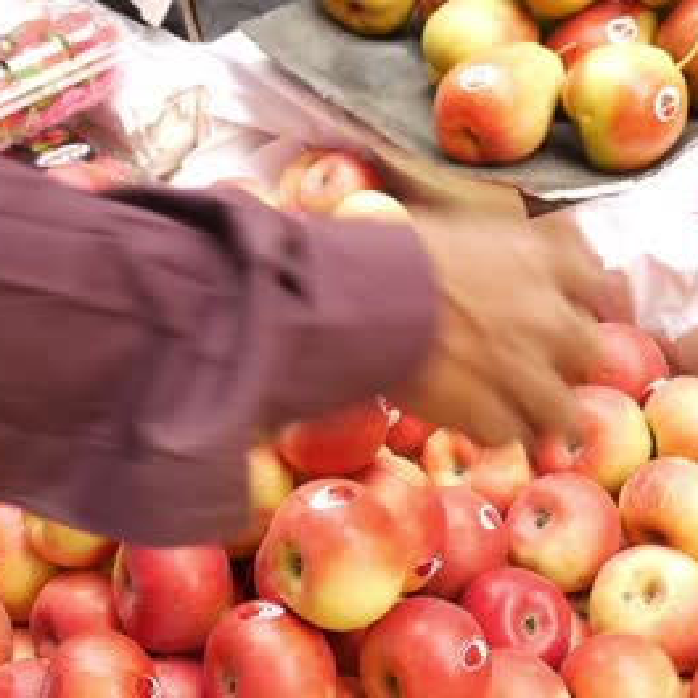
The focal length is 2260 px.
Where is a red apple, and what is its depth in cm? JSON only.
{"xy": [334, 556], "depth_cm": 111.7}
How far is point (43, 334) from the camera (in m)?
0.837
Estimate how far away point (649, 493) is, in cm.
126.2
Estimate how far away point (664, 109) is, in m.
1.445
